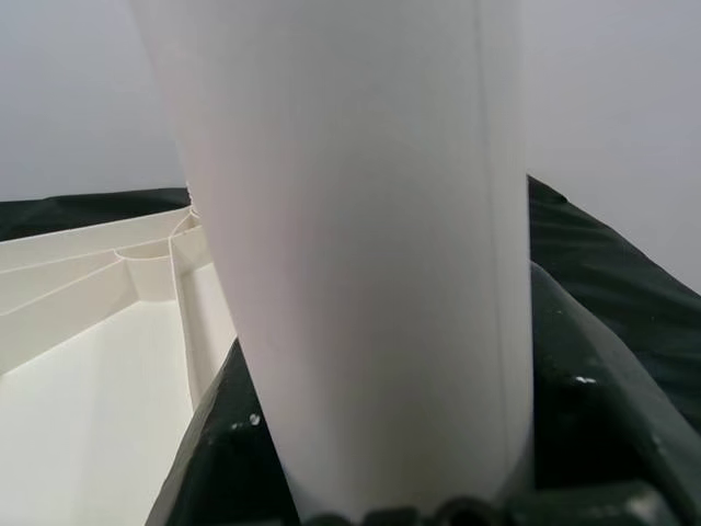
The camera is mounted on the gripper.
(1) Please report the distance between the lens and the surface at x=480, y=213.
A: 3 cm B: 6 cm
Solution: B
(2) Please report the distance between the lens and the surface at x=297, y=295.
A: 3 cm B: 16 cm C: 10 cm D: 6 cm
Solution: D
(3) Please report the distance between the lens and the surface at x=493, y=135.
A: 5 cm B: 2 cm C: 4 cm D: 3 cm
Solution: A
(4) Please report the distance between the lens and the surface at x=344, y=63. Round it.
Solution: 5 cm
